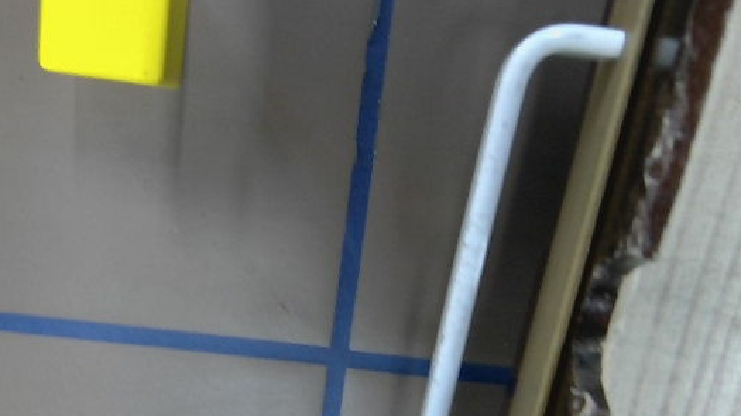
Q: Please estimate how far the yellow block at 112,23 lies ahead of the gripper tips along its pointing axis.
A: 11.5cm.
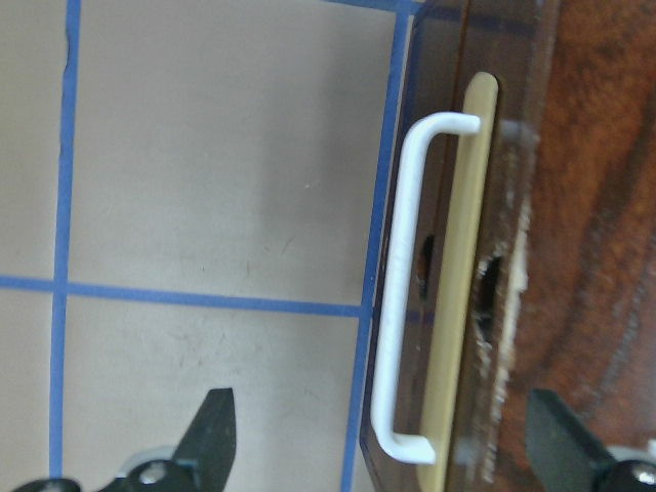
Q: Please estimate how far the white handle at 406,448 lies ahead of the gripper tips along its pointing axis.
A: 6.6cm.
